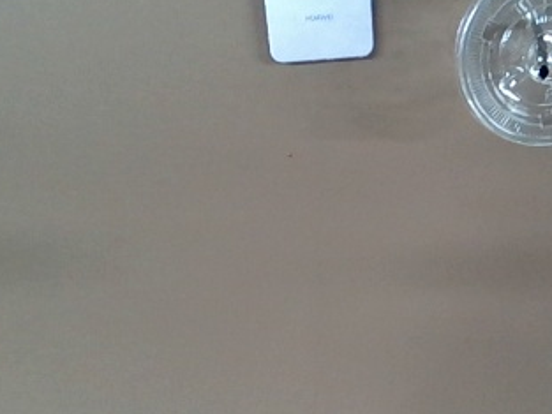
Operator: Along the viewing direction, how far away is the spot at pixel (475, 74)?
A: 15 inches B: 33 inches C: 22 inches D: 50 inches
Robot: A
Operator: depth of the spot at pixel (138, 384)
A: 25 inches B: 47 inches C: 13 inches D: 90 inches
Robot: A
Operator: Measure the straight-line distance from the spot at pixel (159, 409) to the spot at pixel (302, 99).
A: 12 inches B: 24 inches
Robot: A
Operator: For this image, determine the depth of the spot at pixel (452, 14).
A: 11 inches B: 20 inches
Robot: B
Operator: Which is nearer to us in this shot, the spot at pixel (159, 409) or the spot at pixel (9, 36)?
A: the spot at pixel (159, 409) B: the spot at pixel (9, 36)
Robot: B
